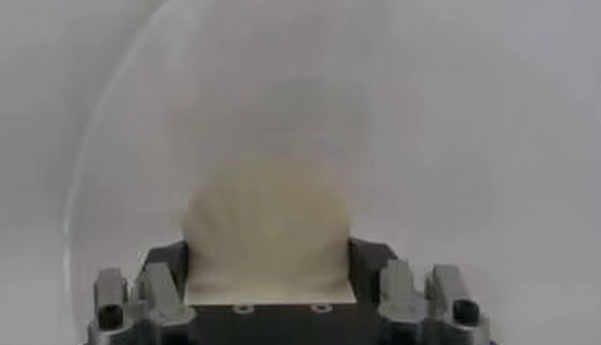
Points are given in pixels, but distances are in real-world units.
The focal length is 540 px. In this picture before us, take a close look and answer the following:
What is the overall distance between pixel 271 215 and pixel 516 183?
0.432ft

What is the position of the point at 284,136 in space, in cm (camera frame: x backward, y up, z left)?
(-25.3, 1.7, 0.8)

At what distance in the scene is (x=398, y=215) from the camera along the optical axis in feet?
0.889

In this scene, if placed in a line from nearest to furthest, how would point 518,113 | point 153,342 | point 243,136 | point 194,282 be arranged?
point 153,342, point 194,282, point 243,136, point 518,113

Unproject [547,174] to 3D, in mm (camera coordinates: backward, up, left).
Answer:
(-285, 0, -123)

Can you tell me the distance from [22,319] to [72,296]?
0.027 meters

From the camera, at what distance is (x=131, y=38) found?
235mm

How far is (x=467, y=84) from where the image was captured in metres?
0.269

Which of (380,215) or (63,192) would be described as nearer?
(63,192)

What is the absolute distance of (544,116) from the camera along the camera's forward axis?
280 millimetres

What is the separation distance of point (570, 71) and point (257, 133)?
158mm

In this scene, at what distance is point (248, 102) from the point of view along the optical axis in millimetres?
247

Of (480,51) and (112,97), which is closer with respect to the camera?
(112,97)

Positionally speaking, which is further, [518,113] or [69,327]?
[518,113]

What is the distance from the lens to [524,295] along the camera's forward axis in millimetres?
292

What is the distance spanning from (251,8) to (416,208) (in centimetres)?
12.5

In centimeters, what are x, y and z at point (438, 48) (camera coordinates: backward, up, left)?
(-26.3, 6.0, -6.5)

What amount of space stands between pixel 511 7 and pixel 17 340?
280 millimetres

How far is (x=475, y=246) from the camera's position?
28.2 cm

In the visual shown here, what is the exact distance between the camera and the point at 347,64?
0.255 m

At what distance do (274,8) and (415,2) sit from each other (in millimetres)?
68

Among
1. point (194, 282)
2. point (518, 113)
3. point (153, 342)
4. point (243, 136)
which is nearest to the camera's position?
point (153, 342)

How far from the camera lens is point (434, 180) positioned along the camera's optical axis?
273 millimetres
